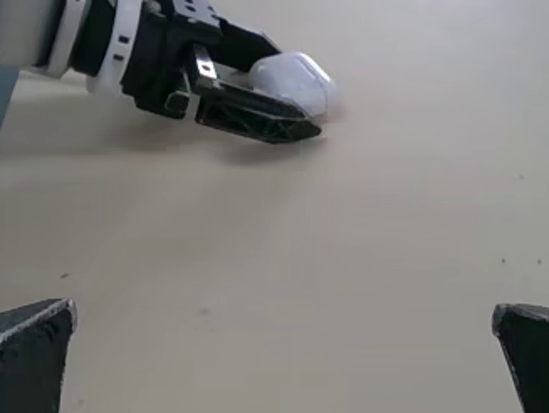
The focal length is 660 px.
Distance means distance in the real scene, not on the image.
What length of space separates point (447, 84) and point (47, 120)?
247 mm

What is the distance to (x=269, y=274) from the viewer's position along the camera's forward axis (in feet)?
1.000

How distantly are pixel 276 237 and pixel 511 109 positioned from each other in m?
0.186

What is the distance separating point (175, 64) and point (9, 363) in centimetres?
29.7

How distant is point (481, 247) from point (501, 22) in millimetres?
238

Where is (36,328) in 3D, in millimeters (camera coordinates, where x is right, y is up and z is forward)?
(-31, -16, 82)

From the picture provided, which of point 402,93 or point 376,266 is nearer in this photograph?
point 376,266

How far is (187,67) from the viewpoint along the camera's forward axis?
0.352 m

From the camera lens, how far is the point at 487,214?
0.344m

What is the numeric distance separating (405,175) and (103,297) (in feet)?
0.572

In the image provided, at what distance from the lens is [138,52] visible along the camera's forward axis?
0.342 m

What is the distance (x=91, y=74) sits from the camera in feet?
1.124

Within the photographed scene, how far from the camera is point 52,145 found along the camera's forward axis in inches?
14.13

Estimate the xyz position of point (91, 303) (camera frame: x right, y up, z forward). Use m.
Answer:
(-0.081, -0.043, 0.285)

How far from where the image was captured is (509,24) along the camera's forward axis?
49.6 cm

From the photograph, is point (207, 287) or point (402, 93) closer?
point (207, 287)

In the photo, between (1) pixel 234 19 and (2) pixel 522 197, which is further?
(1) pixel 234 19

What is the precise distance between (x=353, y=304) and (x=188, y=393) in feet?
0.278

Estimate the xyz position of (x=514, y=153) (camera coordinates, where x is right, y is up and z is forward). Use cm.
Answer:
(13.7, 3.0, 38.3)

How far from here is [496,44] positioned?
47.1cm

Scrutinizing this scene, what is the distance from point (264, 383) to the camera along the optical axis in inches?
10.28
